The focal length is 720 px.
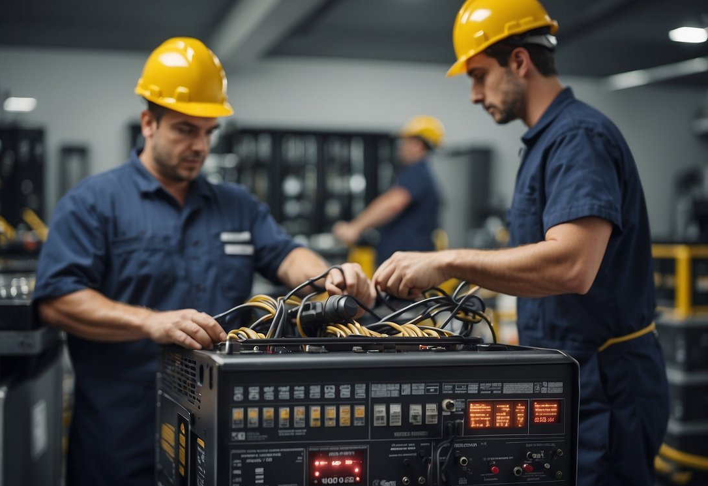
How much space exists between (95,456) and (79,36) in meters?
6.55

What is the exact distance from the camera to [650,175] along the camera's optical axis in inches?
355

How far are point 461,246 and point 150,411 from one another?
23.6 ft

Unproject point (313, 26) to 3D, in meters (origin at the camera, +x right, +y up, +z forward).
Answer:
(-0.37, 1.97, 6.58)

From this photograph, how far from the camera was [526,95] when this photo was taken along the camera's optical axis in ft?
5.00

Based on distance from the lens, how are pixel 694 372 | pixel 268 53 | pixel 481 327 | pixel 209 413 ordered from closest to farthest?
pixel 209 413 < pixel 694 372 < pixel 481 327 < pixel 268 53

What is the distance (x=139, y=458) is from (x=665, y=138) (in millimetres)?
8851

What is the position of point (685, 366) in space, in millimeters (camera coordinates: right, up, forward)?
(1549, -576, 3405)

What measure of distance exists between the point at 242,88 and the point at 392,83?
1737 mm

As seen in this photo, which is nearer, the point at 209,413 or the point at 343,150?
the point at 209,413

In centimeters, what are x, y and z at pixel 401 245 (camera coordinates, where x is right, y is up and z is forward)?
(31, -2, 479)

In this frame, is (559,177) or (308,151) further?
(308,151)

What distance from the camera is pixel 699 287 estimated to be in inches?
136

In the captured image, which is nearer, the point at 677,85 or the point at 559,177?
the point at 559,177

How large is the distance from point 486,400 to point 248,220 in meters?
1.01

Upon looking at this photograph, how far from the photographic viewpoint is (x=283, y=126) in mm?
7902

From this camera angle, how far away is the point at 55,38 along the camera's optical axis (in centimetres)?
718

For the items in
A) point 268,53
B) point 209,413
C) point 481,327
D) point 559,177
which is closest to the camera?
point 209,413

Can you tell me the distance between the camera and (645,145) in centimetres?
896

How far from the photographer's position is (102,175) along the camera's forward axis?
5.42 feet

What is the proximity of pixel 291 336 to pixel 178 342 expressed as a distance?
7.9 inches

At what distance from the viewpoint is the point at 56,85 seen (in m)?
7.54

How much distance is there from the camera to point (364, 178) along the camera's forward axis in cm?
798
